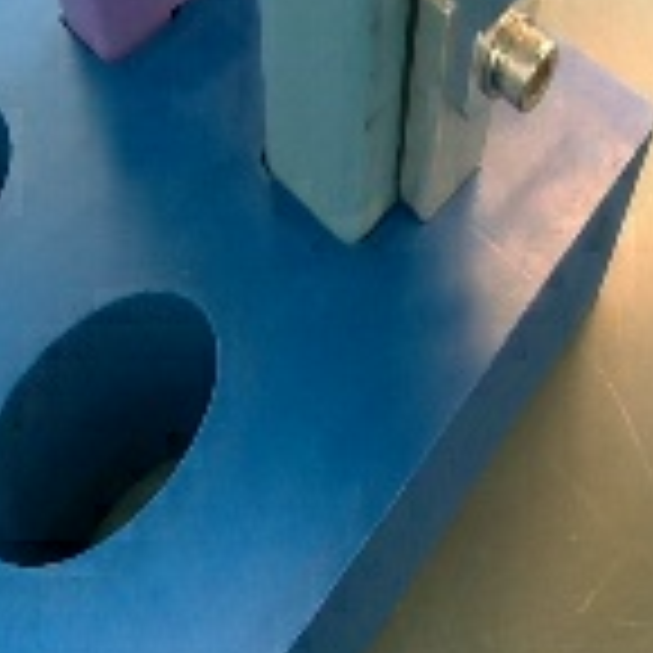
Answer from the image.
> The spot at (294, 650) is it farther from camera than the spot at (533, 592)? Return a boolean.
False
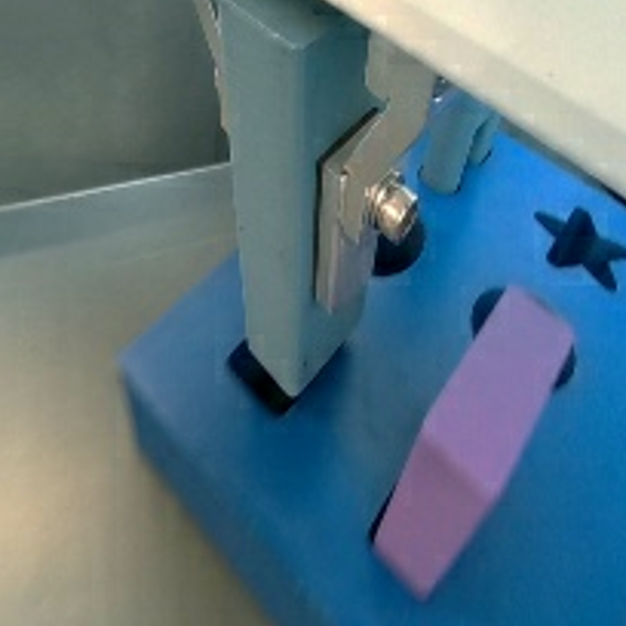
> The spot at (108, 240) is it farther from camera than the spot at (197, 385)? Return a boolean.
True
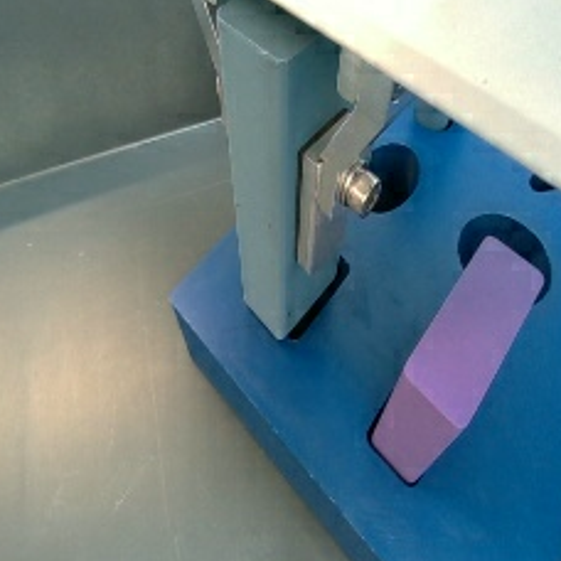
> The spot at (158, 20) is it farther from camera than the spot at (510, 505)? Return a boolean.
True
